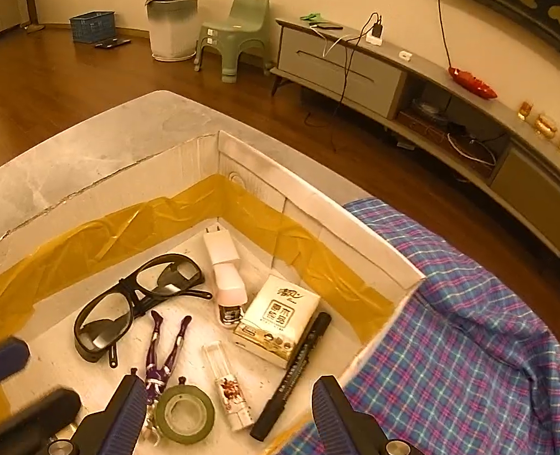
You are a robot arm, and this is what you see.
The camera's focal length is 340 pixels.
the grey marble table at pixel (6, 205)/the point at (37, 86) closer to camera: The grey marble table at pixel (6, 205).
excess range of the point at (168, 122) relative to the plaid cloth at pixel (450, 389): 0.265 meters.
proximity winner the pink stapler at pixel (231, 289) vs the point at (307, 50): The pink stapler at pixel (231, 289).
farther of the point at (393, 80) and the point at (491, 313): The point at (393, 80).
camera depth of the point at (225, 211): 0.375 meters.
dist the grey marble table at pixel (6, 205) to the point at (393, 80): 1.380 meters.
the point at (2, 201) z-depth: 0.385 meters.
